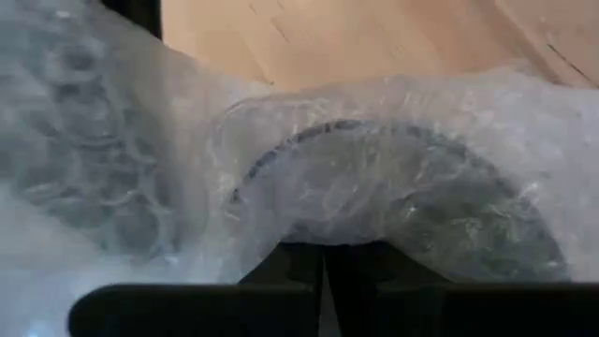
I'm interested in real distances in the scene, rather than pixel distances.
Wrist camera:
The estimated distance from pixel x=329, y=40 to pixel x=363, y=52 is 2.3cm.
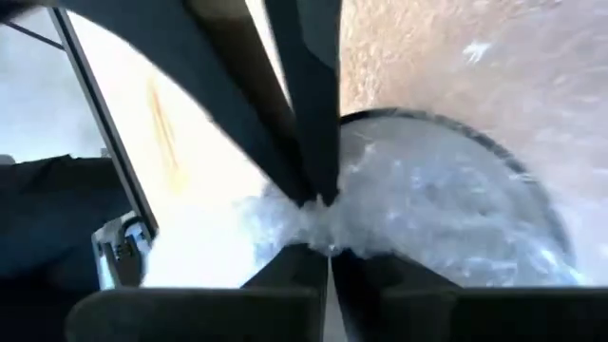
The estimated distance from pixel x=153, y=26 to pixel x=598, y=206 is 20.7cm.
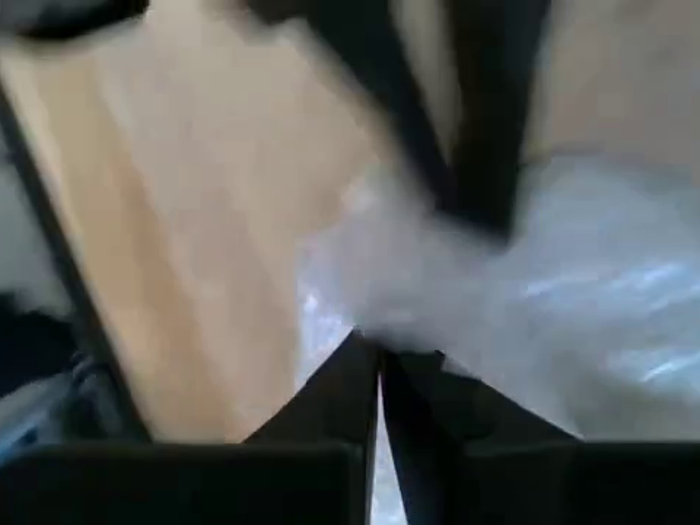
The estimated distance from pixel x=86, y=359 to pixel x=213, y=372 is 7.7cm.
